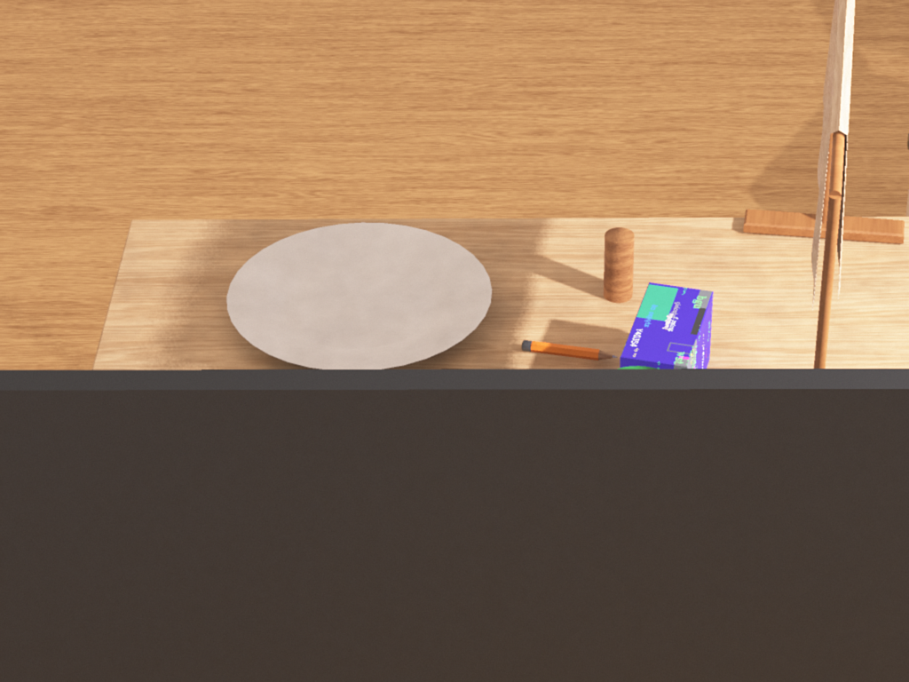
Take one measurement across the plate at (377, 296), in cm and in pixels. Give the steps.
Actual size ~ 25.5 cm
Endpoints: (227, 296), (491, 296)
Apparent size = 491 - 227 = 264 px
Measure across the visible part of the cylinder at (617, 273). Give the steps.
Actual size ~ 7.5 cm
Endpoints: (617, 302), (619, 227)
Apparent size = sqrt((619 - 617)**2 + (302 - 227)**2) = 75 px
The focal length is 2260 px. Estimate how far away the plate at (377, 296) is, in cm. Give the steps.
Depth = focal length * actual size / apparent size = 2260 * 25.5 / 264 = 218.3 cm
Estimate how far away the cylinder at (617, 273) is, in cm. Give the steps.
Depth = focal length * actual size / apparent size = 2260 * 7.5 / 75 = 226.0 cm
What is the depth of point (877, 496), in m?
1.338
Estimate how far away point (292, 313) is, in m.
2.181
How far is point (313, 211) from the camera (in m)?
4.112
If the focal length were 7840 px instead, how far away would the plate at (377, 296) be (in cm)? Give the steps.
Depth = focal length * actual size / apparent size = 7840 * 25.5 / 264 = 757.3 cm
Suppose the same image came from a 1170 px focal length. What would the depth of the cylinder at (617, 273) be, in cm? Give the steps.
Depth = focal length * actual size / apparent size = 1170 * 7.5 / 75 = 117.0 cm
